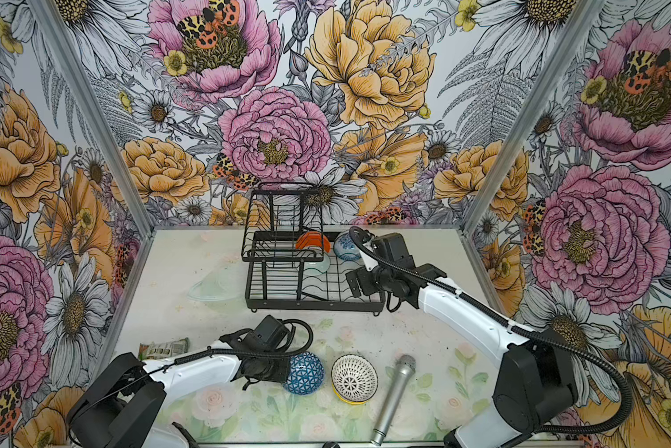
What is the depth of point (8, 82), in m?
0.668
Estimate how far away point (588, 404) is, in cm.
77.7
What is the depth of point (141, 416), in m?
0.432
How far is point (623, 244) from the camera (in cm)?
69.3
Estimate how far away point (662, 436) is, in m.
0.622
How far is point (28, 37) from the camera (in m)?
0.720
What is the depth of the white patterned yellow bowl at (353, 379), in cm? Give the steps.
True size ≈ 11.2 cm
Opposite edges: (336, 362), (370, 396)
Size in pixels = √((370 − 336)² + (396 − 362)²) = 48 px
Focal length ≈ 340 px
Depth = focal length × true size ÷ size in pixels = 340 × 11.2 ÷ 48 = 79.3 cm
